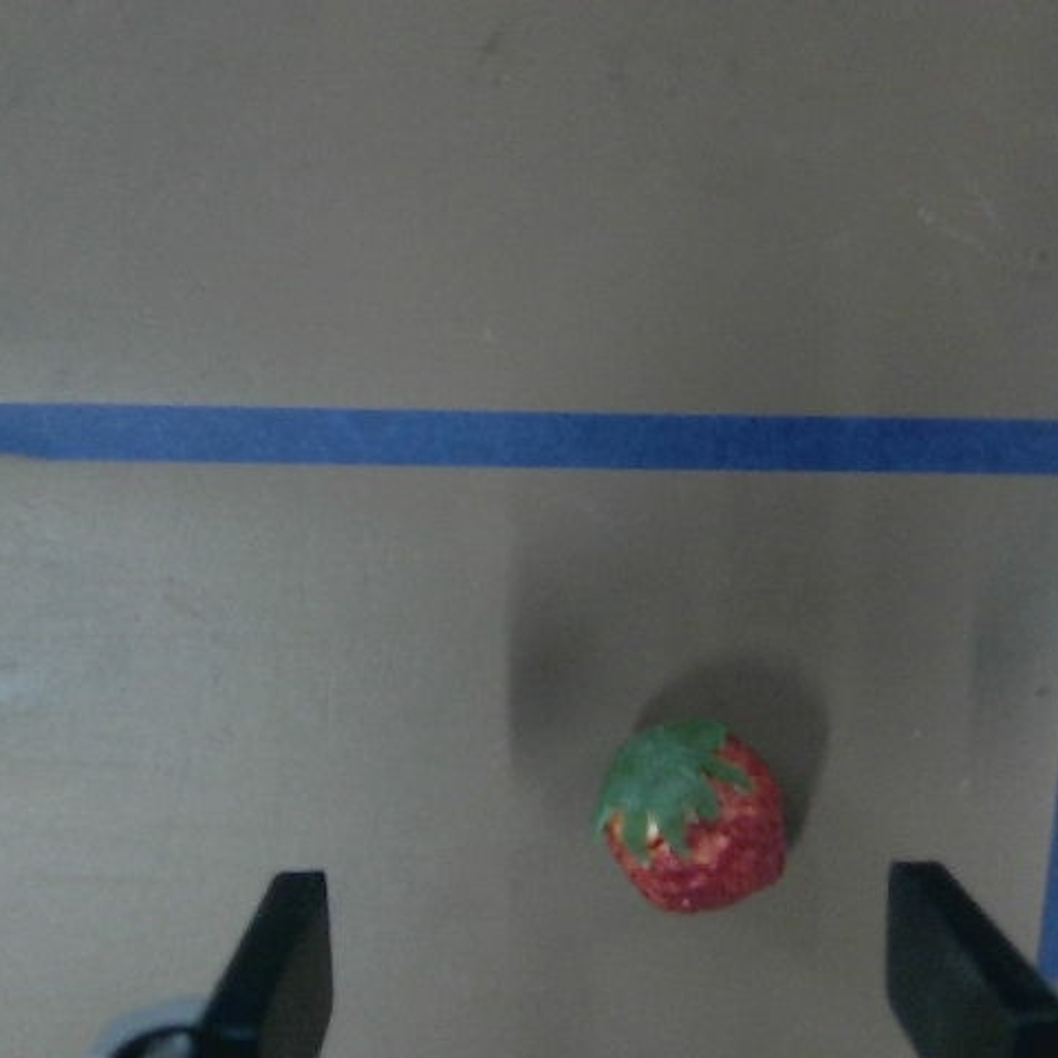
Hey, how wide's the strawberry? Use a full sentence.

In reality, the strawberry is 2.9 cm wide.

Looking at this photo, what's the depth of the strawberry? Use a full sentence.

The strawberry lies at roughly 16.4 cm from the camera.

